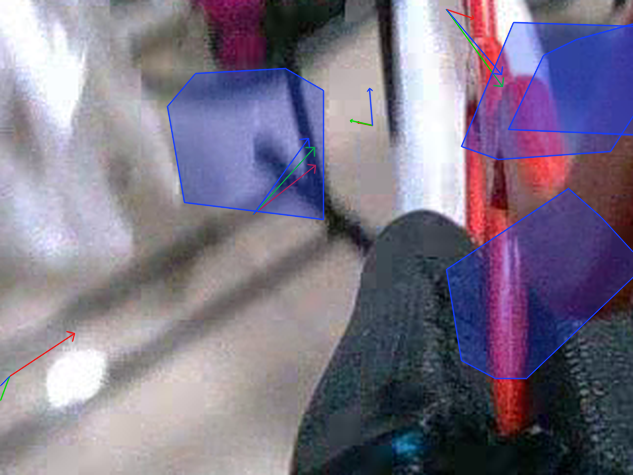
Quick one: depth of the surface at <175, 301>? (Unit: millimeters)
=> 1150mm
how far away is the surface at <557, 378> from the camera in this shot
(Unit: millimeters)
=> 75mm
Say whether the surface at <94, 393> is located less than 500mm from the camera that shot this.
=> no
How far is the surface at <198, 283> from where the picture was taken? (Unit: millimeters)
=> 1165mm
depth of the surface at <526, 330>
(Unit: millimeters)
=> 85mm
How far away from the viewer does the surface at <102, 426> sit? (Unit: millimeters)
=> 1027mm
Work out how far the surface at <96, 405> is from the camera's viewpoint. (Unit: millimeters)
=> 1052mm
